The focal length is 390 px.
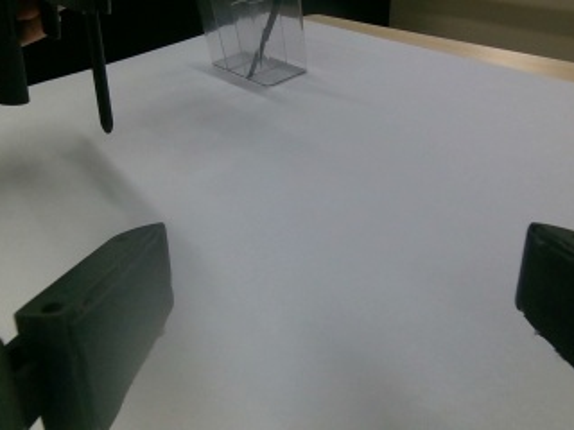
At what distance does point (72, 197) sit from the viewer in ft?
1.01

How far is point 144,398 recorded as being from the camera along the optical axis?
174 mm

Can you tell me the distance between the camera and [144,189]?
0.30 m

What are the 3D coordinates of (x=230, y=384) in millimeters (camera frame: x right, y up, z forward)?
(-25, -74, 172)

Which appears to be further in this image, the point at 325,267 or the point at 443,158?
the point at 443,158

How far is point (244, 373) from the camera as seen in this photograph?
17.5 cm

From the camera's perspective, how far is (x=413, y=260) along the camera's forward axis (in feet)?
0.69

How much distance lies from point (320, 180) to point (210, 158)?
9.9 centimetres

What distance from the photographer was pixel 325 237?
0.23 metres

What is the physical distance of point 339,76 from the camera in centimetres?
41.9

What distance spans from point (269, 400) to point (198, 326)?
2.19 inches

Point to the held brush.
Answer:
[99, 81]

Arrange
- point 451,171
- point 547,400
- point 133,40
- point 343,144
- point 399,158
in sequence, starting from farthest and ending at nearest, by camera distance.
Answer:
point 133,40, point 343,144, point 399,158, point 451,171, point 547,400

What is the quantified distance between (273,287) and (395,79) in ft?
0.93

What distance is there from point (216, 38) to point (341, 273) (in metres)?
0.36

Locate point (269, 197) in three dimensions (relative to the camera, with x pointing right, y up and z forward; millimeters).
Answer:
(-11, 12, 272)

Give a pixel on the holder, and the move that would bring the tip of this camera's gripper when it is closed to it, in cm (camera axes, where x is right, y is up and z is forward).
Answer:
(255, 42), offset (-4.7, 18.2, 28.4)

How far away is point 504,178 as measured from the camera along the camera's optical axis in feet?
0.82

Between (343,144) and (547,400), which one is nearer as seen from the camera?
(547,400)
